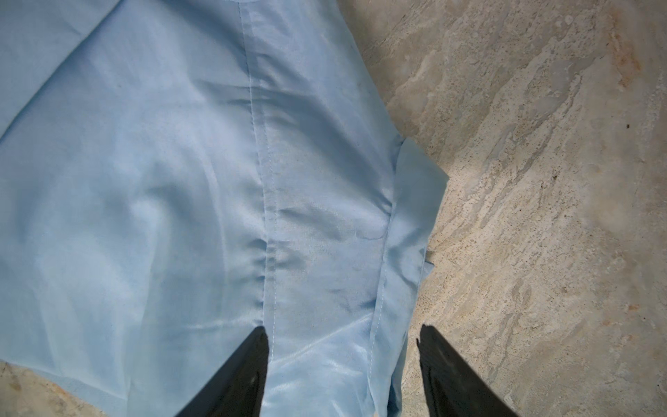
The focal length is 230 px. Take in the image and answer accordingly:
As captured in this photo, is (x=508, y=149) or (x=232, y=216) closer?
(x=232, y=216)

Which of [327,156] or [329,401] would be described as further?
[329,401]

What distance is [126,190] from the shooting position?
0.149 m

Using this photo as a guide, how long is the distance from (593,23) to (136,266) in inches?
14.55

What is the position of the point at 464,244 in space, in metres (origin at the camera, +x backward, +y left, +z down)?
(-0.203, -0.106, 0.031)

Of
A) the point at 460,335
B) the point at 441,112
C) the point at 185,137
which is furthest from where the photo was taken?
the point at 460,335

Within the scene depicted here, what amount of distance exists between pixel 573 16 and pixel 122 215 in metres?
0.348

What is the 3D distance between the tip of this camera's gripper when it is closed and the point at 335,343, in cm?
9.4

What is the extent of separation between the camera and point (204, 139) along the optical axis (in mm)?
146

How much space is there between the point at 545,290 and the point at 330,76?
0.247 meters

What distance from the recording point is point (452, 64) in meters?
0.182

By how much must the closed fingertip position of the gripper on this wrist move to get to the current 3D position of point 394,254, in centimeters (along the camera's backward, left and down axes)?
(-7.0, -3.8, -1.8)

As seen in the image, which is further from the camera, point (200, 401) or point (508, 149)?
point (508, 149)

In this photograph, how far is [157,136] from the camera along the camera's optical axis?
14.6cm

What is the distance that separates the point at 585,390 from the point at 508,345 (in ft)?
0.296

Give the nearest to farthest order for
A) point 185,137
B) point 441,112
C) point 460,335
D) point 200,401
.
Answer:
point 200,401 < point 185,137 < point 441,112 < point 460,335

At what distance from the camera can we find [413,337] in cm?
21.6

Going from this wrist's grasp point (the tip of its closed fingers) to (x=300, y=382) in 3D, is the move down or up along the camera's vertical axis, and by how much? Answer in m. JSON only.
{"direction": "down", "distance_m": 0.079}

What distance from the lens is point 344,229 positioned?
16.1 centimetres

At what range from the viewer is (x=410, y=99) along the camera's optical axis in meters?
0.186

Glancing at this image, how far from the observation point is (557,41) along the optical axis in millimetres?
179

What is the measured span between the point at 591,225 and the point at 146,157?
344mm

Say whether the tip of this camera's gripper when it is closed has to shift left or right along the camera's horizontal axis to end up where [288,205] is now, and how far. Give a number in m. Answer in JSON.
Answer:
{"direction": "left", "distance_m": 0.033}

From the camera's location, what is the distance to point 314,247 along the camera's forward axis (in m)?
0.160

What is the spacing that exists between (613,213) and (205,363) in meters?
0.342

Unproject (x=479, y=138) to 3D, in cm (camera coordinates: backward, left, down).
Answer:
(-19.0, -11.2, -5.0)

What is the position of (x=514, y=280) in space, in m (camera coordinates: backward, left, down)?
(-0.207, -0.152, 0.063)
